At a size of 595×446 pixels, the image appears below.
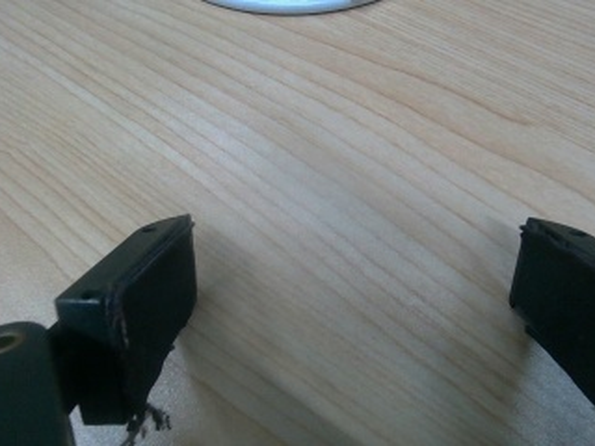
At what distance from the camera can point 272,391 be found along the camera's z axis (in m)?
0.098

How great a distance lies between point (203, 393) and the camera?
9.8 centimetres

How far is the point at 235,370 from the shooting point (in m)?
0.101

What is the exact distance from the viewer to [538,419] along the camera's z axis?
9.0 centimetres
